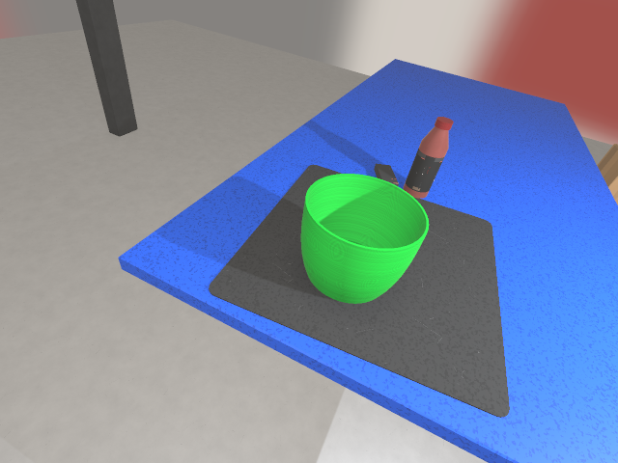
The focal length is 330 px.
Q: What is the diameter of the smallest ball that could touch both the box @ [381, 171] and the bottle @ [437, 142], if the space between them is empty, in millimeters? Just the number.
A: 16
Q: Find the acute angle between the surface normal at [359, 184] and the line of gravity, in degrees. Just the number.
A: 89
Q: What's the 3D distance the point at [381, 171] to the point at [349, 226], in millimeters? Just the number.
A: 241
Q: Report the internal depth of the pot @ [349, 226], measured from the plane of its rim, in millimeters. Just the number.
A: 113
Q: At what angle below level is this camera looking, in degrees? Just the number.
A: 40
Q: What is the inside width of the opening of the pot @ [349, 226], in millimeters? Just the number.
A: 153
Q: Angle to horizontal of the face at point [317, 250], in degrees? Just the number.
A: 87
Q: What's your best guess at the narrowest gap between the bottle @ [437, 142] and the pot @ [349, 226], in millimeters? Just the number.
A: 197
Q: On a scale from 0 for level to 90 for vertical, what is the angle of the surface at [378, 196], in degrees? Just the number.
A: 89
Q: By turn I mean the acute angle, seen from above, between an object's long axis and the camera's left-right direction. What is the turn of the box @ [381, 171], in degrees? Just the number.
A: 88
